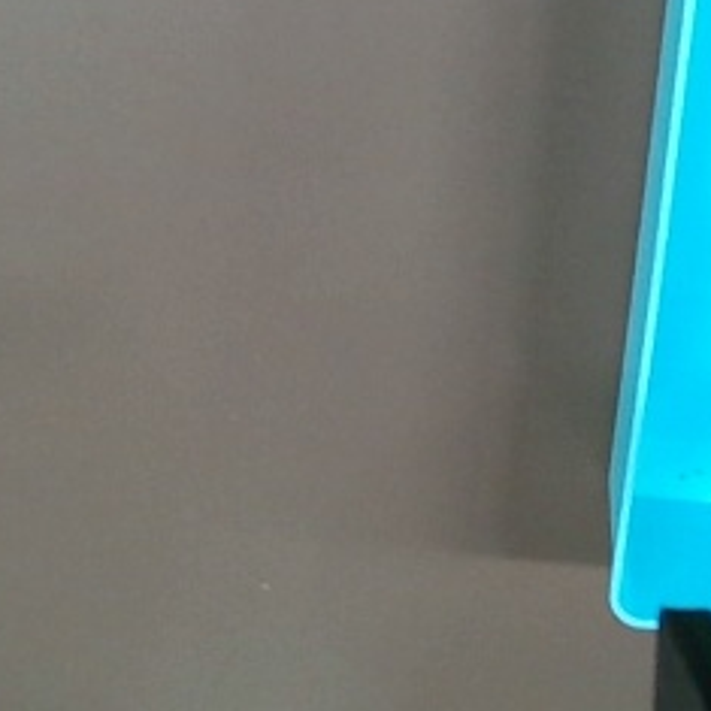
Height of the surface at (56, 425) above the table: 0.0cm
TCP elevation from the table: 40.2cm
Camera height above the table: 54.5cm
